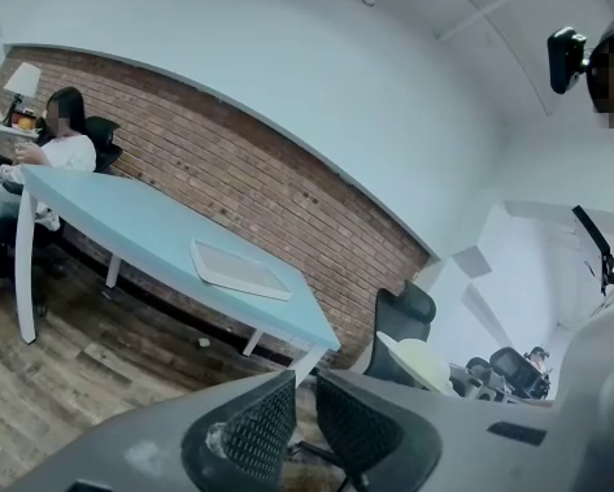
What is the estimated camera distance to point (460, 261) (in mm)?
1378

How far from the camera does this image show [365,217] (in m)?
1.389

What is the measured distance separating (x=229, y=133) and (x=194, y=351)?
1410mm

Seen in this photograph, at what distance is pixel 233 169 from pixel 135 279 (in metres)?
1.025

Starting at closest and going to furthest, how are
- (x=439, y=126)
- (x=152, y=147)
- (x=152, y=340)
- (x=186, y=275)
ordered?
(x=186, y=275) < (x=152, y=340) < (x=152, y=147) < (x=439, y=126)

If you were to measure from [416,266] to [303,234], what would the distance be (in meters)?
1.018

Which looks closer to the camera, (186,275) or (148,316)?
(186,275)

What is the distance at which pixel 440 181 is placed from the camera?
131.8cm

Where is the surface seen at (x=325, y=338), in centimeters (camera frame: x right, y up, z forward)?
(5.6, -27.6, 54.5)

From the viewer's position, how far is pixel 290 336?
0.526 metres

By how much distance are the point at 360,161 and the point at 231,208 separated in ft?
2.776

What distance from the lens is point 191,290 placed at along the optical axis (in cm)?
44.6

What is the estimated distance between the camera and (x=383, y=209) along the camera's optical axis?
131.9 cm

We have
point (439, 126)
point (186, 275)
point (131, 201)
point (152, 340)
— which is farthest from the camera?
point (439, 126)

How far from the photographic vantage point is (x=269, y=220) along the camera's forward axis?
49.50 inches

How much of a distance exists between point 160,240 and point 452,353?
2749 mm

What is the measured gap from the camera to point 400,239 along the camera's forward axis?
1.480 meters

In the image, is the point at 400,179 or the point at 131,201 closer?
the point at 131,201

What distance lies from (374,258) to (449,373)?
50.90 inches

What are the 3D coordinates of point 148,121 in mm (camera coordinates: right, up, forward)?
(-1008, 853, 985)

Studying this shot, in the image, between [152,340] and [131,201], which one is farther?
[152,340]

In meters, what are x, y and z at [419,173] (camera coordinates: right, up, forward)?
(0.791, 0.532, 1.273)

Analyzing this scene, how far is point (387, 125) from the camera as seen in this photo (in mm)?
1173
